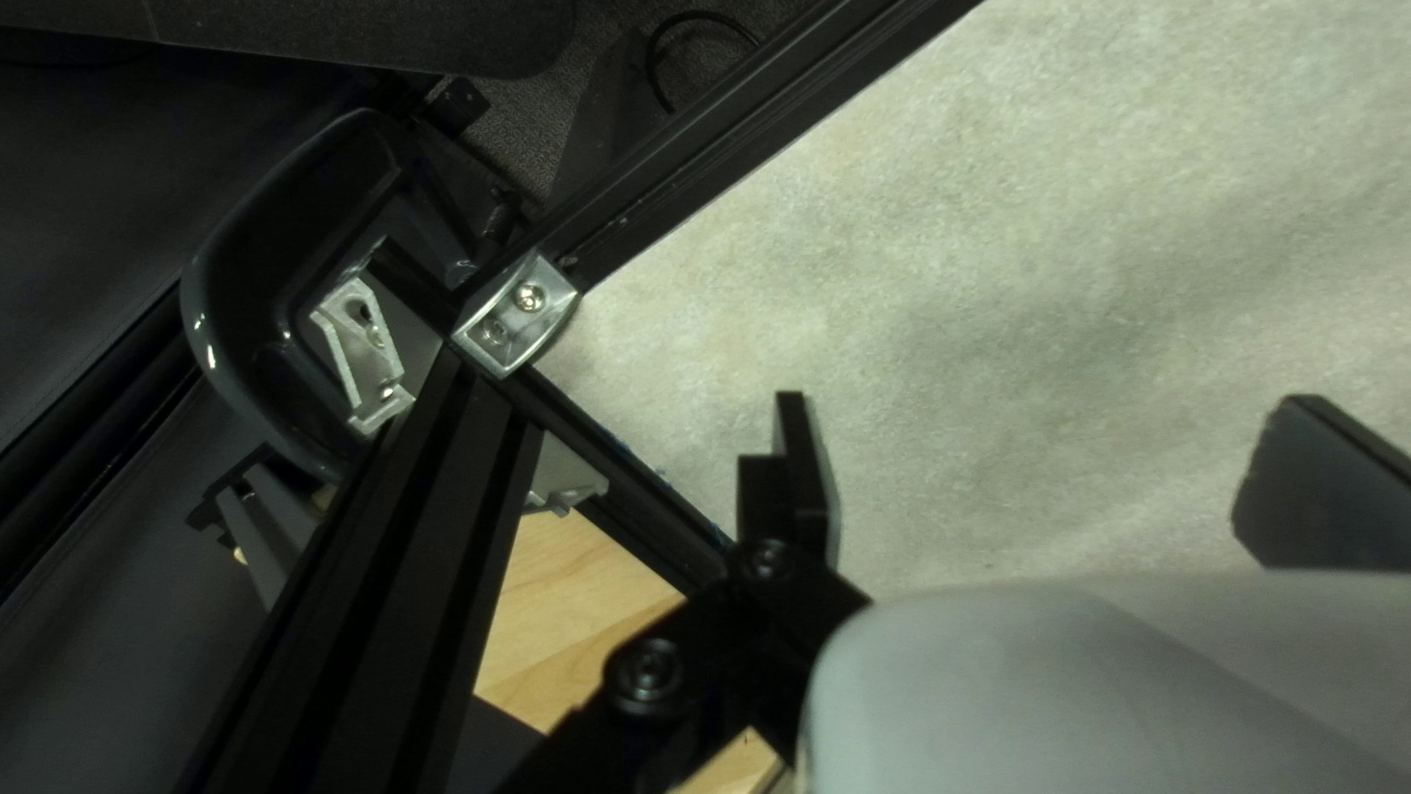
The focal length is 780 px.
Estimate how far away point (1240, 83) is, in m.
0.196
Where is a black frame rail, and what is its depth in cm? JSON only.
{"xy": [706, 148], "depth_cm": 20.7}
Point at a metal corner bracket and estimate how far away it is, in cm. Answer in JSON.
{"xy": [519, 314], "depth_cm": 22.7}
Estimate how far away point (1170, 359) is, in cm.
24.8
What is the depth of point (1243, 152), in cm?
20.7
